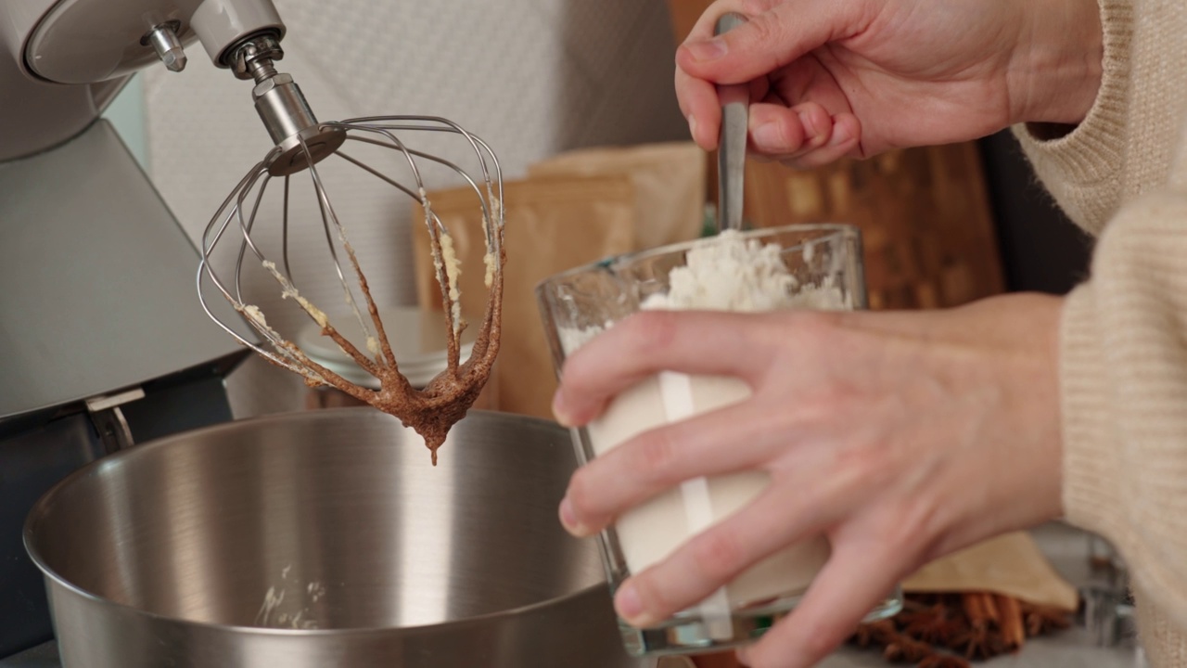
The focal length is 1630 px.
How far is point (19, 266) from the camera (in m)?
0.590
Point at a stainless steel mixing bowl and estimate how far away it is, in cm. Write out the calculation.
Location: (325, 550)
Edges: (30, 550), (594, 550)
Apparent size = 594 − 30 = 564 px
Real size ≈ 21.0 cm
Depth = focal length × real size / apparent size = 1630 × 21.0 / 564 = 60.7 cm
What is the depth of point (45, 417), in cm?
57.4
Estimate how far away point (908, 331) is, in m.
0.425
